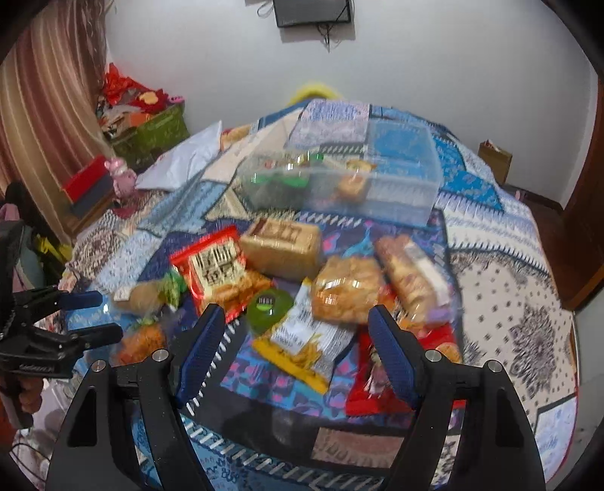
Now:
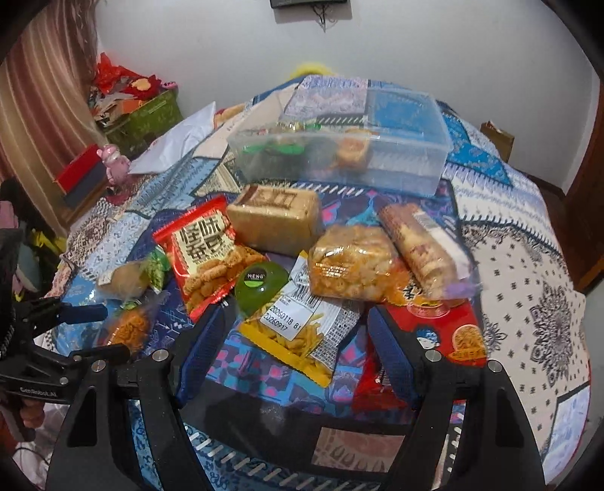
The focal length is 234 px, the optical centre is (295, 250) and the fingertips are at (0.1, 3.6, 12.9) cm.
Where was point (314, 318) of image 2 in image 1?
[315, 337]
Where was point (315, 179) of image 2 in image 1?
[317, 208]
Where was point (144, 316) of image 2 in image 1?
[161, 331]
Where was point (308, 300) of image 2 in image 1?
[310, 322]
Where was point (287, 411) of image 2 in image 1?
[290, 414]
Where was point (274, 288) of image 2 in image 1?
[281, 311]
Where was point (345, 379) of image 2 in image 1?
[340, 387]
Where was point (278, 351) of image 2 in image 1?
[284, 363]
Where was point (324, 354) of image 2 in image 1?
[323, 367]
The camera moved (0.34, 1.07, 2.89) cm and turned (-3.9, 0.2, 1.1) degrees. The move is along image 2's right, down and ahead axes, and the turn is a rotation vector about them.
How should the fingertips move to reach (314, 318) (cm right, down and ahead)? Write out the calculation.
Match in image 1: (315, 337)
Lens distortion: small
Without the rotation = (315, 337) rotated by (3.9, -0.2, -1.1) degrees = (315, 319)
Disparity in x = 315 - 314 = 1 px, too small to triangulate
Depth by eye ~ 13.3 cm
Right of the camera = (x - centre x) * depth / focal length = (314 - 295) * 13.3 / 234 = 1.1 cm
Down from the camera = (y - centre y) * depth / focal length = (318 - 250) * 13.3 / 234 = 3.9 cm
From the fingertips = (right, down, depth) - fingertips = (1.1, 3.9, 13.3) - (0.1, 3.6, 12.9) = (1.0, 0.3, 0.4) cm
Is that point where the fingertips would close? yes
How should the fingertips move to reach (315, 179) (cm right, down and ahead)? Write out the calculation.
Match in image 1: (317, 208)
Lens distortion: too large to triangulate
Depth by eye ~ 27.9 cm
Right of the camera ~ 2.5 cm
Down from the camera ~ -8.8 cm
From the fingertips = (right, down, depth) - fingertips = (2.5, -8.8, 27.9) - (0.1, 3.6, 12.9) = (2.4, -12.4, 15.0) cm
Is that point where the fingertips would close? no
